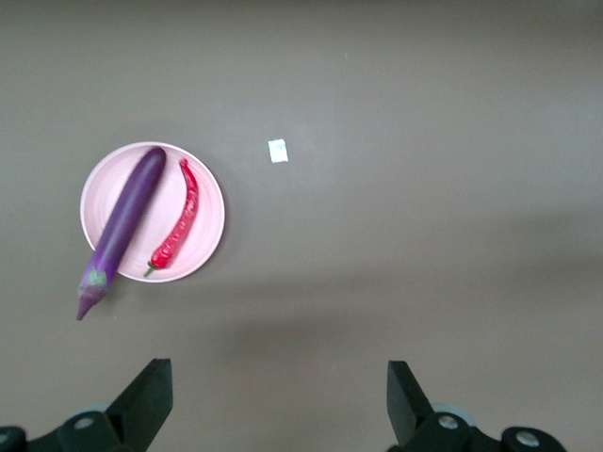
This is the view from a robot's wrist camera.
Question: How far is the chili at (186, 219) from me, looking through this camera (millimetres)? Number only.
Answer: 525

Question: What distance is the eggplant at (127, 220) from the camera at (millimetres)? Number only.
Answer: 488

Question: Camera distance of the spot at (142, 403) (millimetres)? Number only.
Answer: 123

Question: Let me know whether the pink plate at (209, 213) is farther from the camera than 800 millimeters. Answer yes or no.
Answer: no

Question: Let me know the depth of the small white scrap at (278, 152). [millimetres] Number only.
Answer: 543

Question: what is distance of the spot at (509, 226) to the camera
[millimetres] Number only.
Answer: 576

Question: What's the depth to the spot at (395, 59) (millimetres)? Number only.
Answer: 545

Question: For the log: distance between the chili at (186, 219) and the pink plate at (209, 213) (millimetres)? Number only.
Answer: 34

